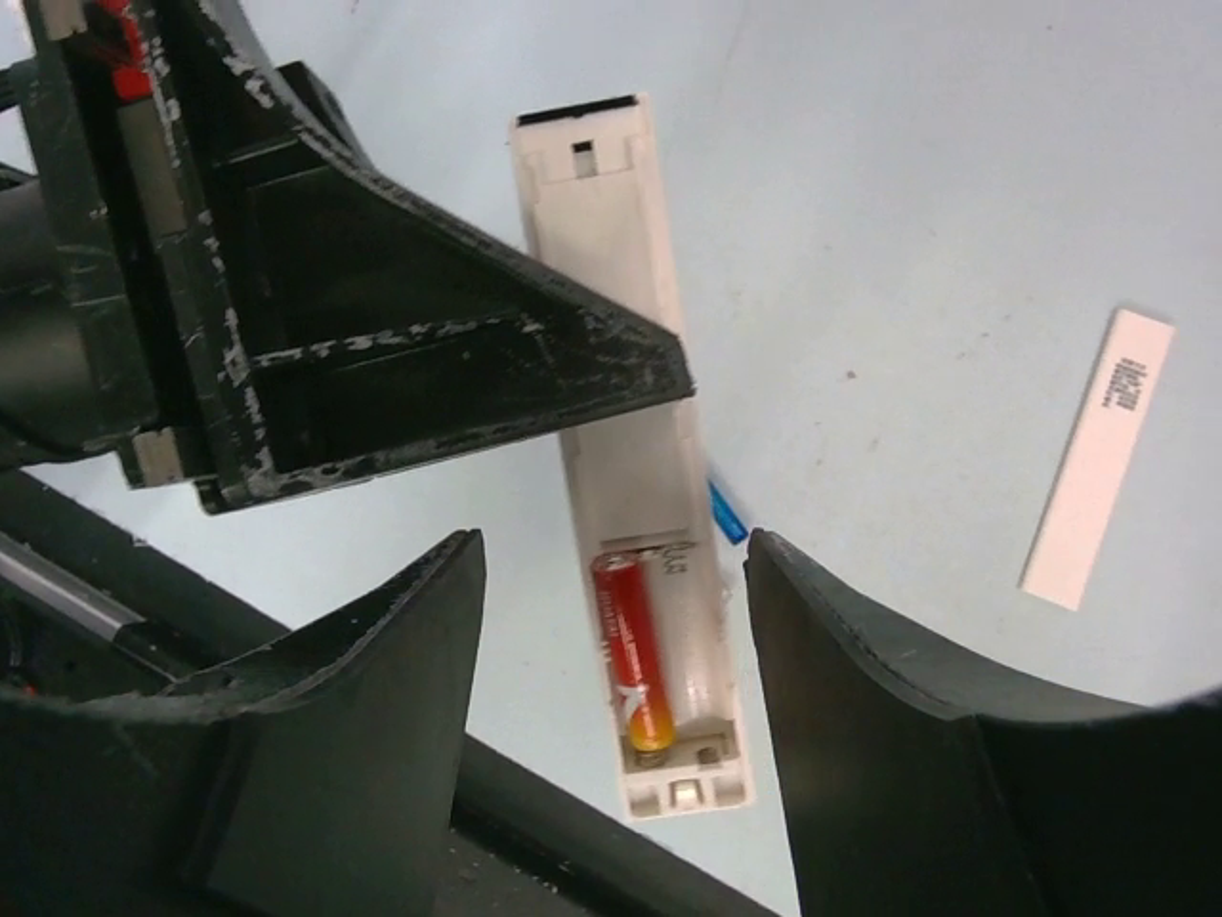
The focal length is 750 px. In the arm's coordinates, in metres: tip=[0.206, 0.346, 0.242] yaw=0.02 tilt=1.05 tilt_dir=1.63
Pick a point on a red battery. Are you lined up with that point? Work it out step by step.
Red battery: pixel (625, 616)
Where the gripper would land if lowered vertically: (615, 549)
Offset right in the picture ~ 0.002 m
Offset up in the picture ~ -0.014 m
Picture right, in the arm's axes = (cos(yaw), sin(yaw)) = (cos(0.02), sin(0.02)) = (1.000, 0.020)
Picture up, in the arm's axes = (-sin(yaw), cos(yaw)) = (-0.020, 1.000)
Move = offset right * picture right + offset up * picture up = 0.002 * (1.000, 0.020) + (-0.014) * (-0.020, 1.000) = (0.002, -0.014) m
New position = tip + move = (0.206, 0.346) + (0.002, -0.014) = (0.208, 0.332) m
Length of the move = sqrt(0.002**2 + (-0.014)**2) = 0.014 m
Lined up (within 0.02 m)? 0.014 < 0.02, so yes
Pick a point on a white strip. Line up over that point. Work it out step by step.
White strip: pixel (1110, 421)
Where the gripper would land if lowered vertically: (615, 549)
Offset right in the picture ~ 0.227 m
Offset up in the picture ~ 0.070 m
Picture right, in the arm's axes = (cos(yaw), sin(yaw)) = (cos(0.02), sin(0.02)) = (1.000, 0.020)
Picture up, in the arm's axes = (-sin(yaw), cos(yaw)) = (-0.020, 1.000)
Move = offset right * picture right + offset up * picture up = 0.227 * (1.000, 0.020) + 0.070 * (-0.020, 1.000) = (0.226, 0.075) m
New position = tip + move = (0.206, 0.346) + (0.226, 0.075) = (0.432, 0.421) m
Length of the move = sqrt(0.226**2 + 0.075**2) = 0.238 m
Lined up to begin with (within 0.02 m)? 0.238 >= 0.02, so no
